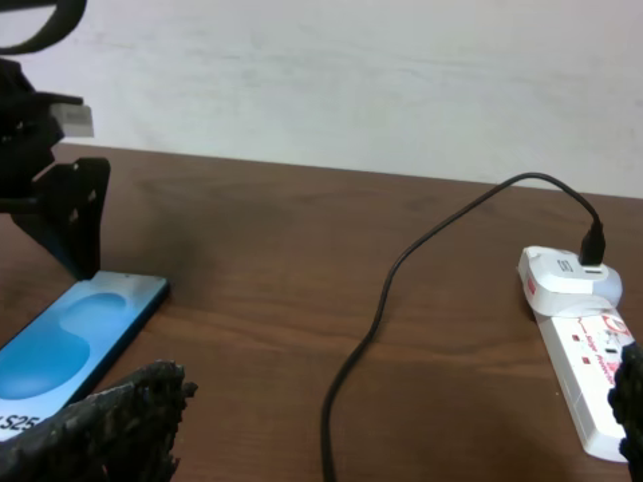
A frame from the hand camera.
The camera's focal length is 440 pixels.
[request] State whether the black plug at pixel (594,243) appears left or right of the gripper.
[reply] Right.
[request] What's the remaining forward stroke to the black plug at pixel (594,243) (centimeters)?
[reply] Approximately 25.8 cm.
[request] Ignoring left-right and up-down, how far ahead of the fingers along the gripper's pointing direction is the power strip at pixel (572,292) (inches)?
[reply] Approximately 8.7 in.
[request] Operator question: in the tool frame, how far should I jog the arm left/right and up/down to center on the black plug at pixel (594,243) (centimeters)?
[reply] 17.3 cm right / 8.3 cm down.
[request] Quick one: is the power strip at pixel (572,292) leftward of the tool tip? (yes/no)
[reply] No.
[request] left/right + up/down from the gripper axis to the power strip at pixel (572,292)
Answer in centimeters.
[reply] 14.5 cm right / 10.8 cm down.
